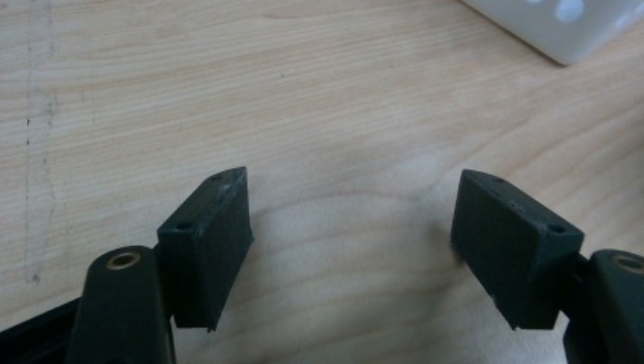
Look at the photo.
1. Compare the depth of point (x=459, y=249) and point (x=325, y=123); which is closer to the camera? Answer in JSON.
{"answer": "point (x=459, y=249)"}
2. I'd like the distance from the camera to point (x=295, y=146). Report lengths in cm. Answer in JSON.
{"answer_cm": 12.2}
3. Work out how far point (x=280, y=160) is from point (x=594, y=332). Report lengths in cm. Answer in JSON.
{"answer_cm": 9.5}
